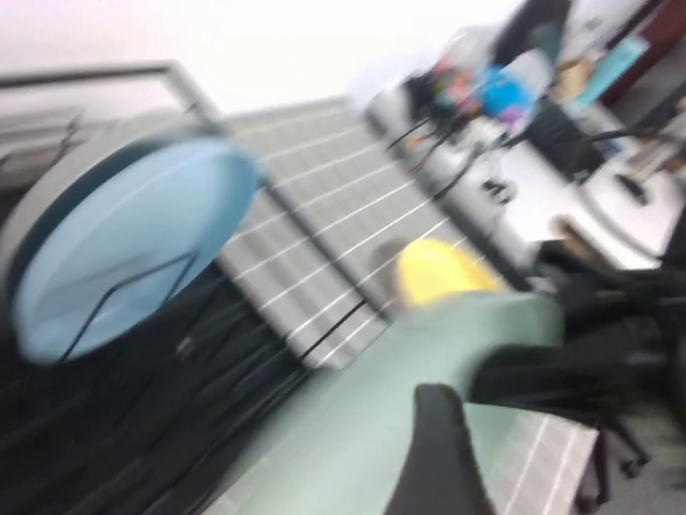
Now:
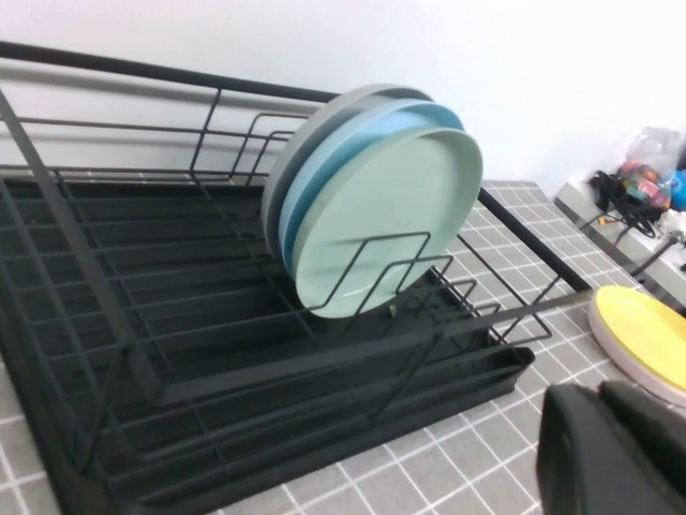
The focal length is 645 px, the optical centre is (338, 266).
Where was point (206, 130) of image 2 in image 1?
out of view
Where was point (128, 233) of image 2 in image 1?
out of view
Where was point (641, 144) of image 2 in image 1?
[453, 45]
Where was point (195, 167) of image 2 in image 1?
out of view
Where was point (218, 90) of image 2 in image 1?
out of view
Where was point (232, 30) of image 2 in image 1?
out of view
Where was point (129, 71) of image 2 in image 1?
out of view
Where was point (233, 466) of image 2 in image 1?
out of view
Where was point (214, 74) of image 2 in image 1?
out of view
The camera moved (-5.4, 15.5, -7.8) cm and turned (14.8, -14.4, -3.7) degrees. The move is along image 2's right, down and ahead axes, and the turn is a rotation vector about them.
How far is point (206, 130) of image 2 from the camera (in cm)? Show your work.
In image 1: out of view, so can't triangulate
Depth by eye: about 59.9 cm
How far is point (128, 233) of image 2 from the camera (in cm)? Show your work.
In image 1: out of view, so can't triangulate
Depth by eye: about 52.2 cm
